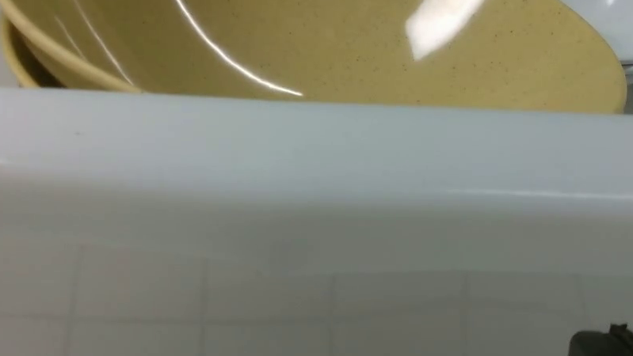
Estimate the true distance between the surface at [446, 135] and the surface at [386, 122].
12 millimeters.
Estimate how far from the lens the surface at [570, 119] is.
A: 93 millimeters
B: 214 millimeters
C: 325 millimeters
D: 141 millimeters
D
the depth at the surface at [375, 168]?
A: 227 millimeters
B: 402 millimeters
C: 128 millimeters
C
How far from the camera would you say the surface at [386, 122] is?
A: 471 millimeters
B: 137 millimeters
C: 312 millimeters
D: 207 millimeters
B
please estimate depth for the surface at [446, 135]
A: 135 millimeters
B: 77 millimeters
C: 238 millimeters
A
